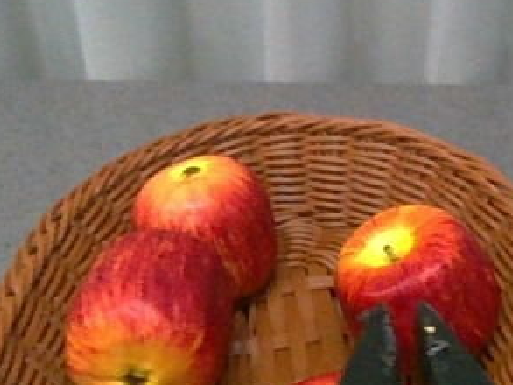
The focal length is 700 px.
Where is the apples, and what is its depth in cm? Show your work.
Position in the image: (421, 263)
Endpoints: (344, 315), (490, 259)
Size in the image = √((490 - 344)² + (315 - 259)²) = 156 px
True size ≈ 6.5 cm
Distance from the camera = focal length × true size / size in the image = 700 × 6.5 / 156 = 29.2 cm
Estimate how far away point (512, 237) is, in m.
0.326
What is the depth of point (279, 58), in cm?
60.8
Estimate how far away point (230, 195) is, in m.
0.325
